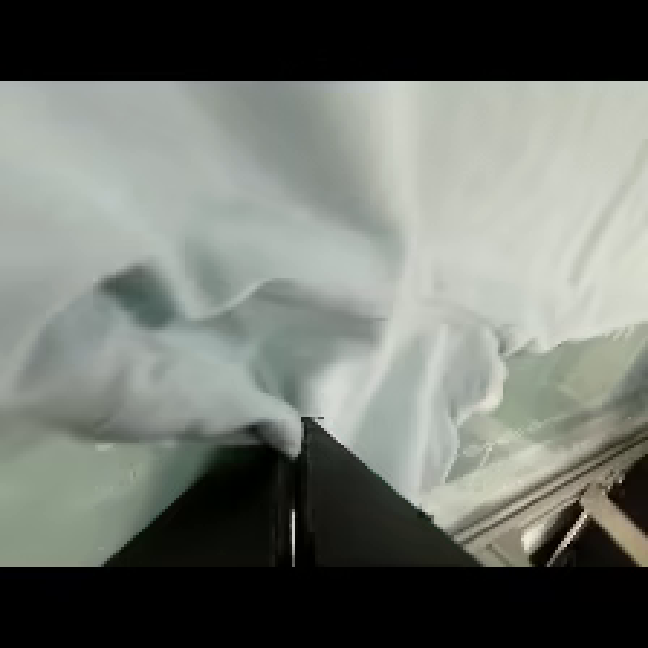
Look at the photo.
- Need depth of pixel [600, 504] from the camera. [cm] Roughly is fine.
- 57 cm.
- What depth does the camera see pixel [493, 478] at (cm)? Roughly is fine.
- 39 cm.
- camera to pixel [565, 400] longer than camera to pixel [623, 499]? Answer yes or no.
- No.
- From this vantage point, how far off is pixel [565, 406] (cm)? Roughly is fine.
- 41 cm.
